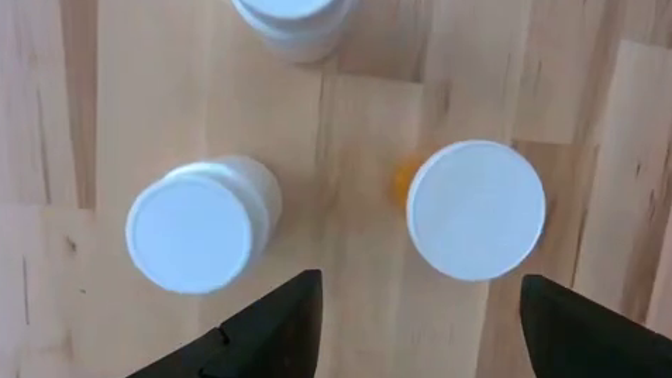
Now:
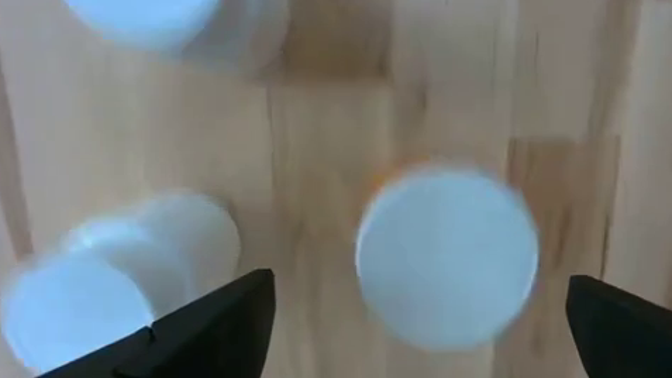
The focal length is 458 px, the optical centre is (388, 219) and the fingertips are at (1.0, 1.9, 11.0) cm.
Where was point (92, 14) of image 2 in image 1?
out of view
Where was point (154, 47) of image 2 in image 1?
[268, 30]
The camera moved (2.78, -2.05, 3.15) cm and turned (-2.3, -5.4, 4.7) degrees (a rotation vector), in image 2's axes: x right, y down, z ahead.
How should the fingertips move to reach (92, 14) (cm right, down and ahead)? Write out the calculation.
Match in image 1: out of view, so can't triangulate
Depth ≈ 9.1 cm
Right of the camera = (x - centre x) * depth / focal length = (92 - 388) * 9.1 / 458 = -5.9 cm
Down from the camera = (y - centre y) * depth / focal length = (14 - 219) * 9.1 / 458 = -4.1 cm
Offset = (right, down, depth) - fingertips = (-5.9, -4.1, 9.1) - (1.0, 1.9, 11.0) = (-6.9, -6.0, -1.9) cm
Between the fingers? no
